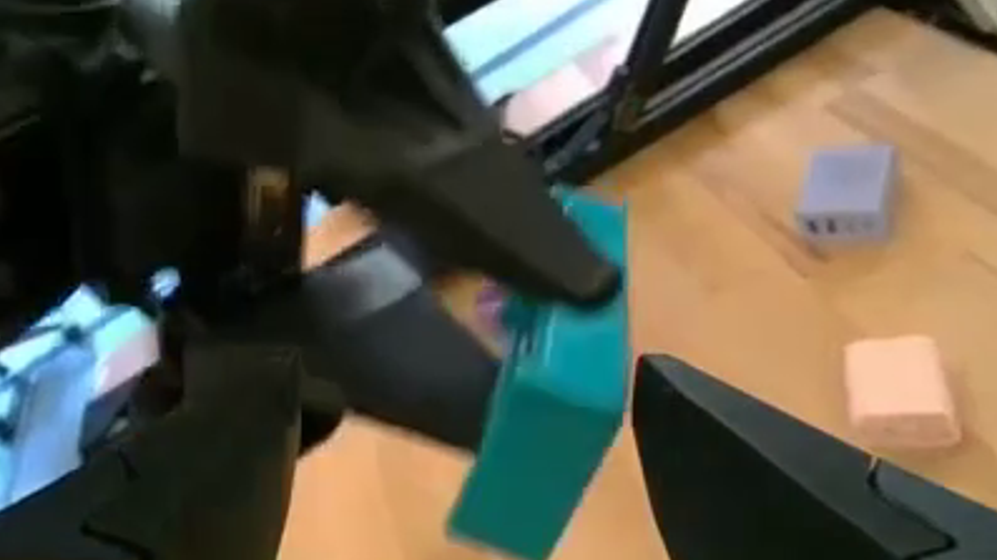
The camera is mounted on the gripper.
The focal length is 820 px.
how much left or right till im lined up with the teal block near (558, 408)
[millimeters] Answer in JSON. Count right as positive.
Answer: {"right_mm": 12}
